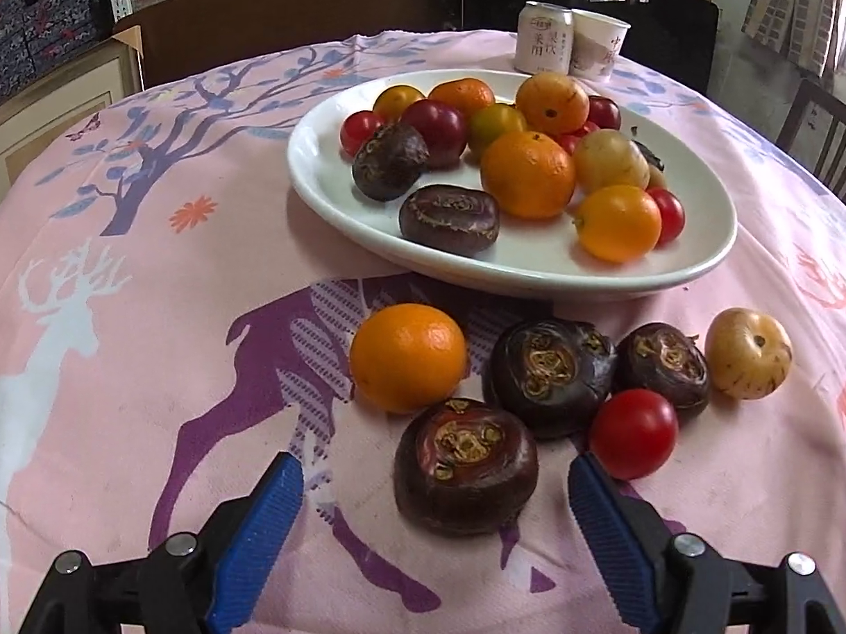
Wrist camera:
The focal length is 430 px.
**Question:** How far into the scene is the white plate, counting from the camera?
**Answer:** 185 millimetres

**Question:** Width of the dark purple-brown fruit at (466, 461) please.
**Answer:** 40 millimetres

